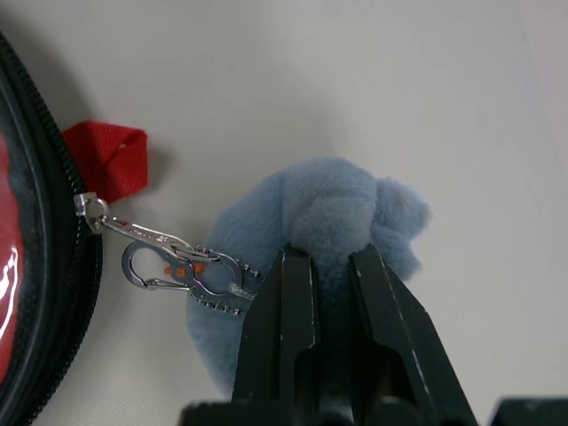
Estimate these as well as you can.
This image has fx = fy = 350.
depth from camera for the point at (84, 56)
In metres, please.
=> 0.120 metres
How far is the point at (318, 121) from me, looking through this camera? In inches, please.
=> 6.1 inches
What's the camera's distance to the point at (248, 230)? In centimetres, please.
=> 10.1 centimetres
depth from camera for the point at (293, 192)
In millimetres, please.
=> 94 millimetres
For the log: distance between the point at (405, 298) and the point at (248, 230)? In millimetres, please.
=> 47 millimetres
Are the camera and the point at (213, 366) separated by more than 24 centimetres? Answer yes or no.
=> no
